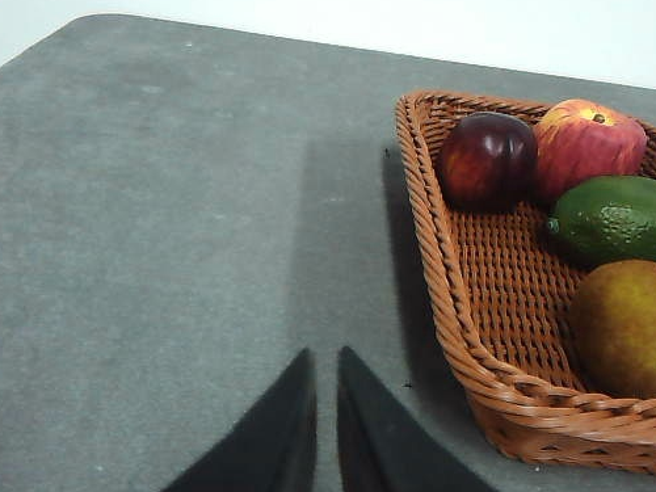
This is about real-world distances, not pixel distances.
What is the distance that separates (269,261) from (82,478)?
15.0cm

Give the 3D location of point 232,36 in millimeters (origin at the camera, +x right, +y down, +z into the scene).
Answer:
(-108, -239, 670)

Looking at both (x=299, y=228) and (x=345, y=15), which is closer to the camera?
(x=299, y=228)

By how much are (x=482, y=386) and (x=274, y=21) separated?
22.74 inches

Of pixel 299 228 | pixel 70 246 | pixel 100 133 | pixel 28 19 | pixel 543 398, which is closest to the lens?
pixel 543 398

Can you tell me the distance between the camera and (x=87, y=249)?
32.3 cm

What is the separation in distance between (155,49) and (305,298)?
40.3 centimetres

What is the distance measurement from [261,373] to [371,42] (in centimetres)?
52.5

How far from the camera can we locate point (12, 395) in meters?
0.242

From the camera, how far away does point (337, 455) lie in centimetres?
23.6

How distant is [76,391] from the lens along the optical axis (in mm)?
247

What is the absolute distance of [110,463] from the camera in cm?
22.3

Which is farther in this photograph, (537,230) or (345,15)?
(345,15)

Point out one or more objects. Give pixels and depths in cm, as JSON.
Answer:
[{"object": "red fruit", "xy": [589, 146], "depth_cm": 36.3}, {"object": "basket", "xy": [449, 287], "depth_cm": 24.2}, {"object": "golden oval fruit", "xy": [648, 329], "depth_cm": 25.3}, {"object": "purple fruit", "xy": [488, 160], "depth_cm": 36.4}, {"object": "green fruit", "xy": [619, 218], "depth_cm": 32.8}]

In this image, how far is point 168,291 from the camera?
0.996ft

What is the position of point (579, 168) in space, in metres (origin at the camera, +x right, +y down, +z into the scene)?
(0.155, -0.048, 0.367)

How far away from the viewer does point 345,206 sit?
395 millimetres

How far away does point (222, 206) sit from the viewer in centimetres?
37.5
